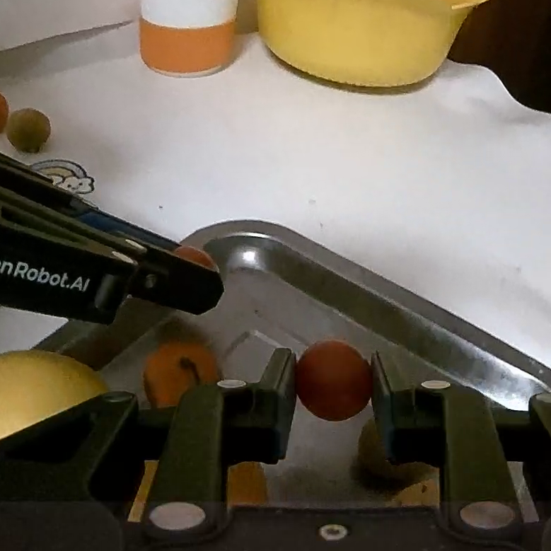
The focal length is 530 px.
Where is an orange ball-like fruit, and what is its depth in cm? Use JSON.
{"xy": [333, 375], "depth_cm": 13.4}
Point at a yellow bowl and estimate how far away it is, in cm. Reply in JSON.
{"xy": [345, 34], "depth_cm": 37.0}
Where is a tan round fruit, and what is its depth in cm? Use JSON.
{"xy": [7, 392], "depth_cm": 12.6}
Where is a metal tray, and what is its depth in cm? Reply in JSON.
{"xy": [293, 296], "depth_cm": 24.5}
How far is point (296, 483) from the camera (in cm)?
17.4
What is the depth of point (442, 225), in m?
0.31
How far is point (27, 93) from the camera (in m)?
0.34
